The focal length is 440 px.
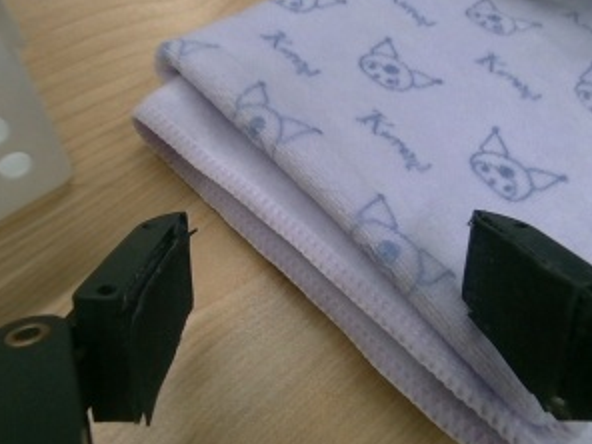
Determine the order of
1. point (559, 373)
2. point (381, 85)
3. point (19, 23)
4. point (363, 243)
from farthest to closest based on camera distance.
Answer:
point (19, 23), point (381, 85), point (363, 243), point (559, 373)

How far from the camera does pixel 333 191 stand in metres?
0.118

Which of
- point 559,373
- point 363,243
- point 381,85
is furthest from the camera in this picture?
point 381,85

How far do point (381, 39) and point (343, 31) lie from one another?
0.58 inches

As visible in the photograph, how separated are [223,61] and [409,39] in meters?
0.073

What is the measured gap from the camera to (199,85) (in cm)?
14.0

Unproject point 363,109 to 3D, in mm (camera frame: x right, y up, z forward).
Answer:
(22, 37, 140)

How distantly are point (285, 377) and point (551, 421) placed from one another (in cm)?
6.6

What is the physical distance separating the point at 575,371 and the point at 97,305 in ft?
0.250

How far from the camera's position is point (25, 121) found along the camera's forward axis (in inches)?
4.50

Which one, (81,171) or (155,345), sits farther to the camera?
(81,171)

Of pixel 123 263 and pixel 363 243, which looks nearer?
pixel 123 263

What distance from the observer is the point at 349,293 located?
0.117m

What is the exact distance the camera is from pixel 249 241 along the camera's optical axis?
144 mm

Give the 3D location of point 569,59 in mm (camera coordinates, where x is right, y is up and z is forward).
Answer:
(106, 63, 169)

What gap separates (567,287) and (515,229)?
19mm

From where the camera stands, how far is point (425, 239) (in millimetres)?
120

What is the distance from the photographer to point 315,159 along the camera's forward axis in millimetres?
122

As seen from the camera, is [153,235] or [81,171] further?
[81,171]

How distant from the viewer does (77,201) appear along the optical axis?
0.474ft

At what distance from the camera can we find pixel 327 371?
0.127 m

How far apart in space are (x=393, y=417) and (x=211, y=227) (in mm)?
80

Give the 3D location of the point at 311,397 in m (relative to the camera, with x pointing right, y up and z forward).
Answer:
(0.004, -0.049, 0.123)
